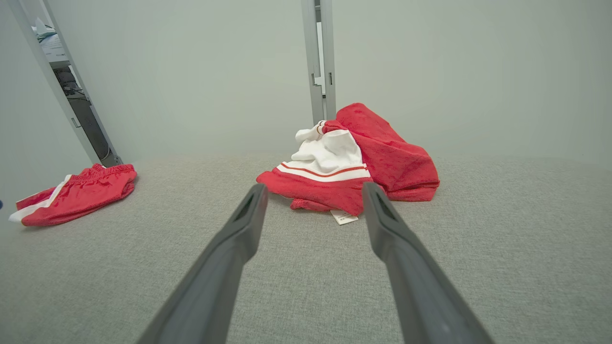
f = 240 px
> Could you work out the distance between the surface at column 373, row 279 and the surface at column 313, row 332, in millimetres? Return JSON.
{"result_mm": 74}
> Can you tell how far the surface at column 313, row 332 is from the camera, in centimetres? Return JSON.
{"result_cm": 19.7}
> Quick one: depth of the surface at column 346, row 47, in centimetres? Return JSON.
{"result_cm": 67.5}
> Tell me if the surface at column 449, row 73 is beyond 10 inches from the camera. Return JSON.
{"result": true}
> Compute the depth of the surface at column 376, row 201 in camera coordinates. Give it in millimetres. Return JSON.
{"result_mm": 95}
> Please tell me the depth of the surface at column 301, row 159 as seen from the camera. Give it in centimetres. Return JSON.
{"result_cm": 35.9}
